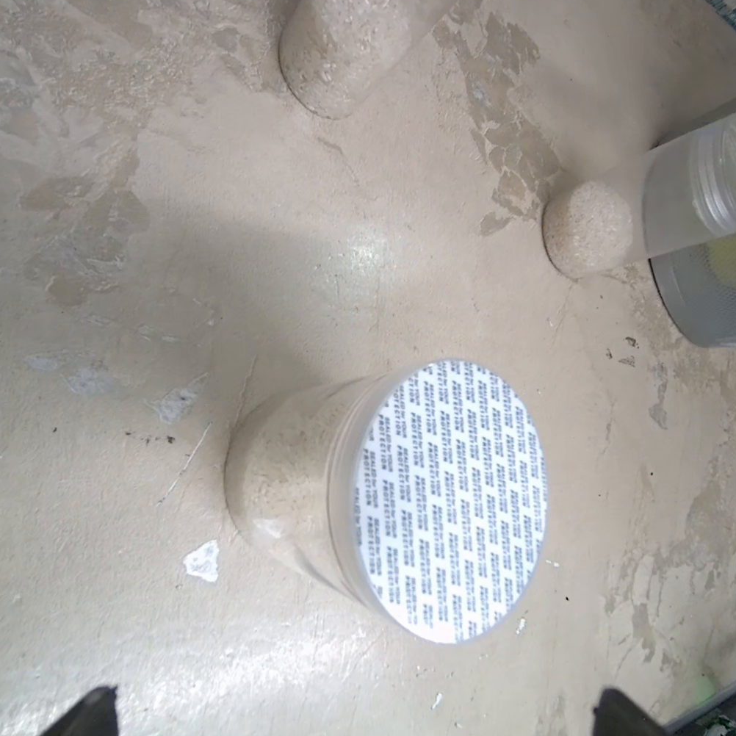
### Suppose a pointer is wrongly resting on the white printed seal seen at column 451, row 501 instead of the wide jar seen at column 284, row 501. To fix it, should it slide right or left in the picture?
left

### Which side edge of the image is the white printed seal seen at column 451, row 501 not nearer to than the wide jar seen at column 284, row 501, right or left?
left

